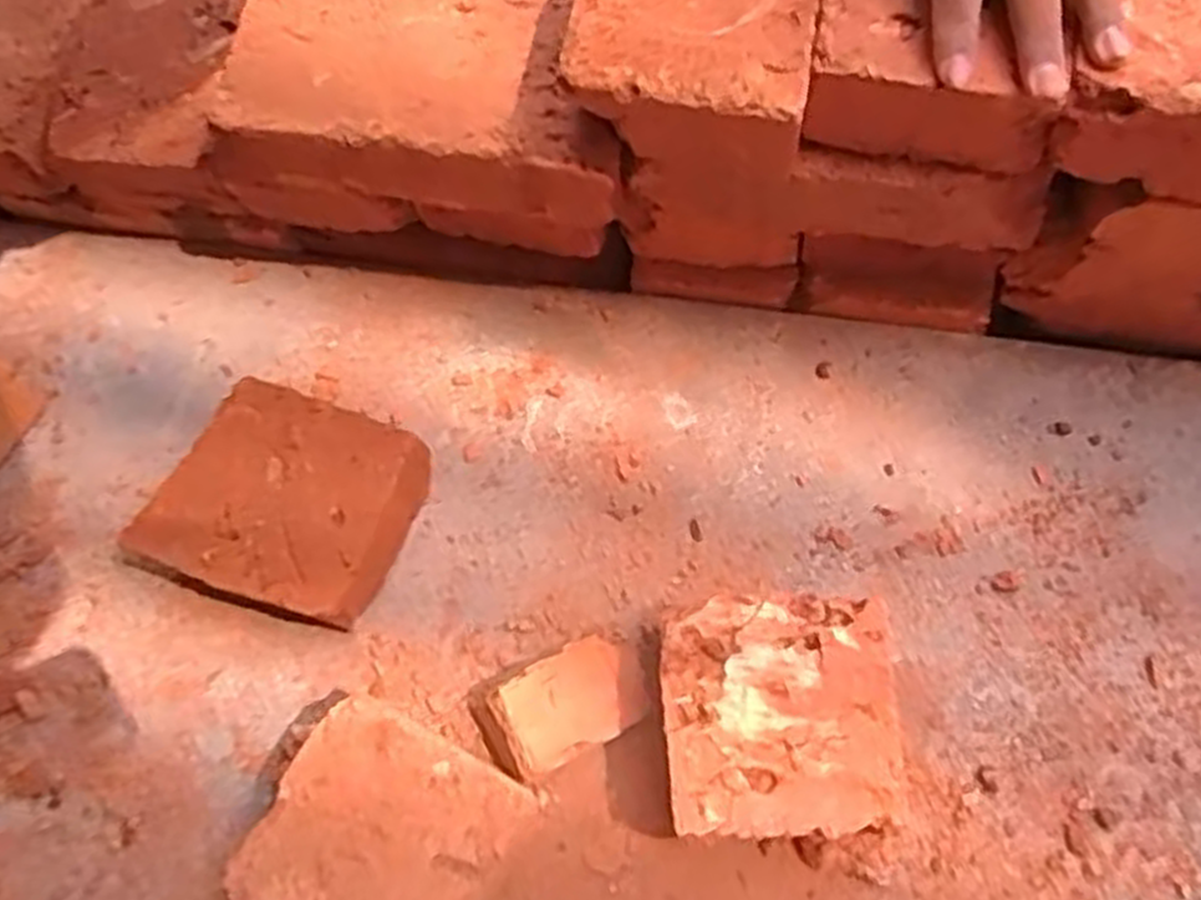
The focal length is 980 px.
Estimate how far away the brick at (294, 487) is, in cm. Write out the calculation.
Edge pixels: (171, 470), (398, 555)
Actual size ≈ 12.7 cm
Apparent size = sqrt((398 - 171)^2 + (555 - 470)^2) = 242 px
Distance = focal length * actual size / apparent size = 980 * 12.7 / 242 = 51.4 cm
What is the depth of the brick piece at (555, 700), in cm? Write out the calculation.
Edge pixels: (491, 747), (640, 663)
Actual size ≈ 8.3 cm
Apparent size = sqrt((640 - 491)^2 + (747 - 663)^2) = 171 px
Distance = focal length * actual size / apparent size = 980 * 8.3 / 171 = 47.6 cm
